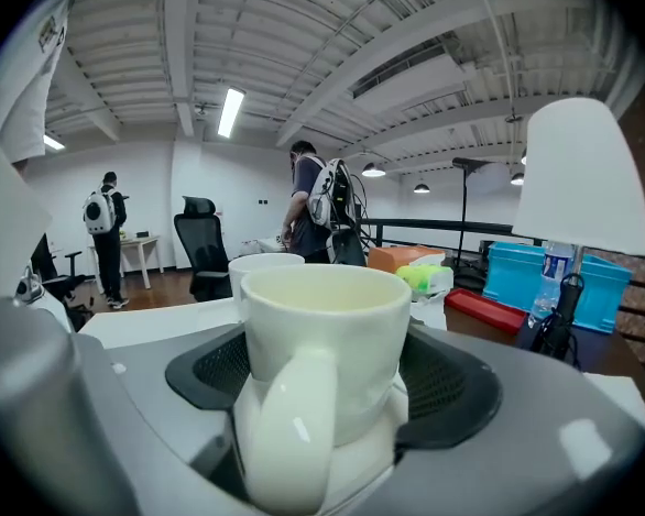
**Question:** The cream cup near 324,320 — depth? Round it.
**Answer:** 2 in

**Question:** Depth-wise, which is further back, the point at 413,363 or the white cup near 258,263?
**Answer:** the white cup near 258,263

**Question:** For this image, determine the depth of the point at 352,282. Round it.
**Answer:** 4 in

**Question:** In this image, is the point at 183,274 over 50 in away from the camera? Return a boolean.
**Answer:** true

